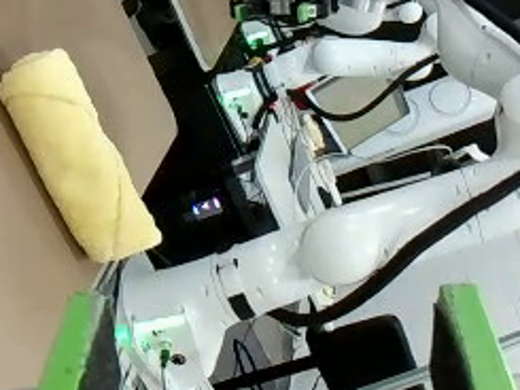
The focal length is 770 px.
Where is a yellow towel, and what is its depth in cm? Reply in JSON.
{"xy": [43, 94], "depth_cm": 69.4}
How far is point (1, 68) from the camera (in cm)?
73.9
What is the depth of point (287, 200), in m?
2.321
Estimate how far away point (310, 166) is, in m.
2.588
